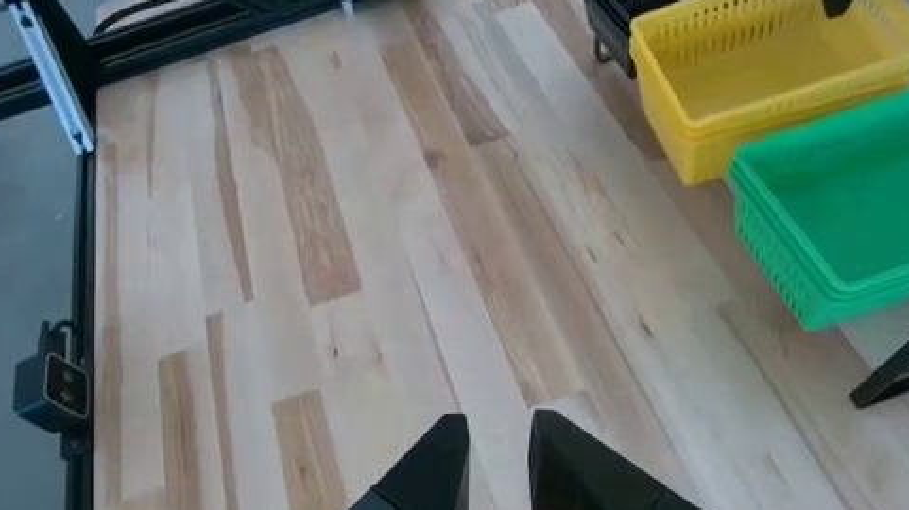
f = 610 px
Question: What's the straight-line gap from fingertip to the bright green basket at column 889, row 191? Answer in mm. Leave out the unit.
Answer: 429

